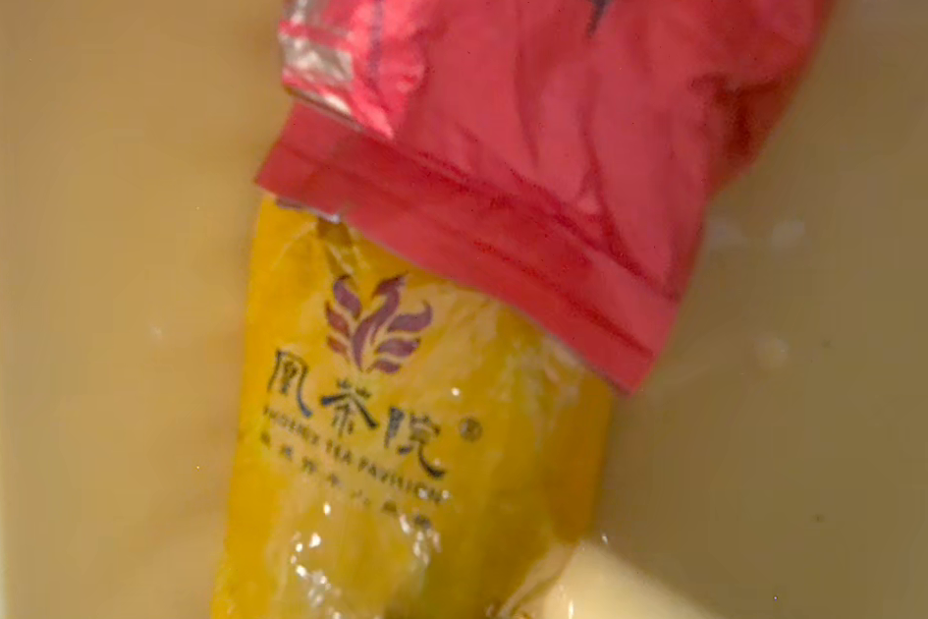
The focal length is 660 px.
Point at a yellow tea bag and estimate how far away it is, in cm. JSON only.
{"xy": [394, 478], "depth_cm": 8.7}
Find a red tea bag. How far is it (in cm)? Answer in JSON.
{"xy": [536, 11], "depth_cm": 6.5}
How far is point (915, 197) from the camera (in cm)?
7.8
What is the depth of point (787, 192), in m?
0.086
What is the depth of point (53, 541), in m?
0.097
